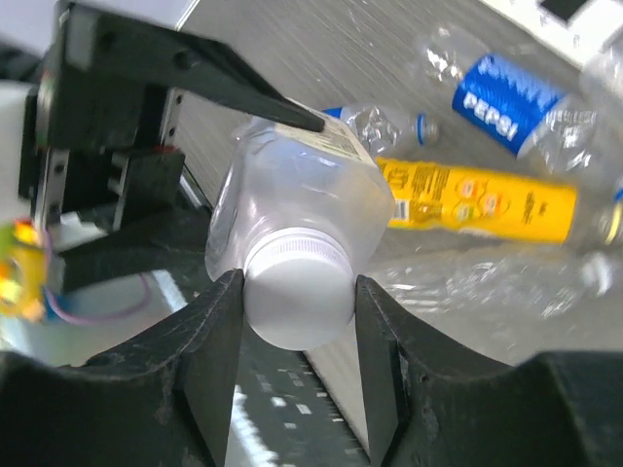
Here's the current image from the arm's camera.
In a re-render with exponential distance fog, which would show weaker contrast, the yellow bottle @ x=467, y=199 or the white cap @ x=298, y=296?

the yellow bottle

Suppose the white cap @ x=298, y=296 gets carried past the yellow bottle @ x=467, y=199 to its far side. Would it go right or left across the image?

right

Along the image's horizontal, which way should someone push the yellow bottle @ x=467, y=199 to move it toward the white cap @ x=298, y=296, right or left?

left

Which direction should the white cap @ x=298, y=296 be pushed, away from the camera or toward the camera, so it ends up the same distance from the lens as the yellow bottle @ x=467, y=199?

away from the camera

